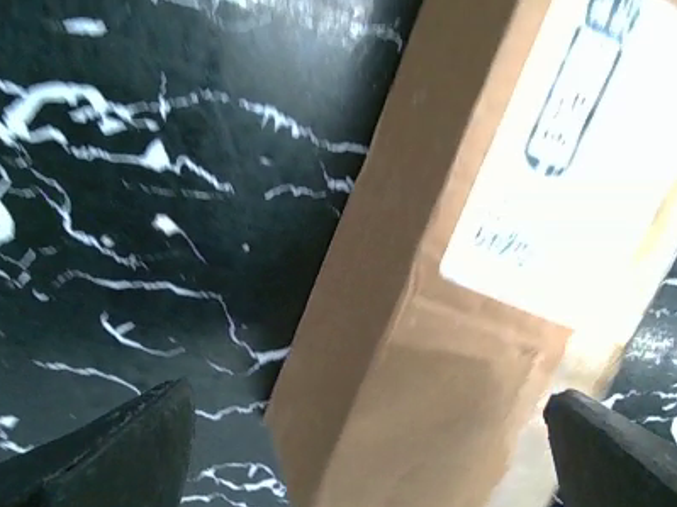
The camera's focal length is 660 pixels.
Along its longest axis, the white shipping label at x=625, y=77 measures 0.08 metres.
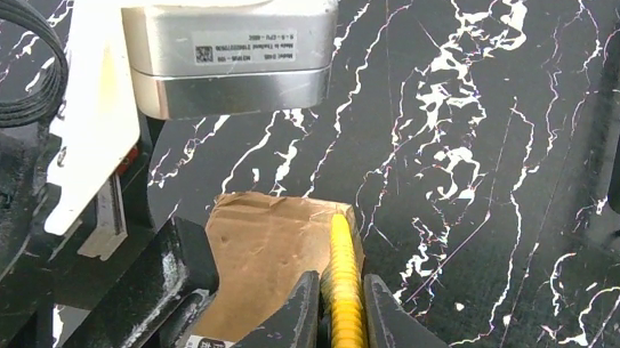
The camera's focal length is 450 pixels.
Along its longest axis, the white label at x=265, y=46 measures 0.02 metres.
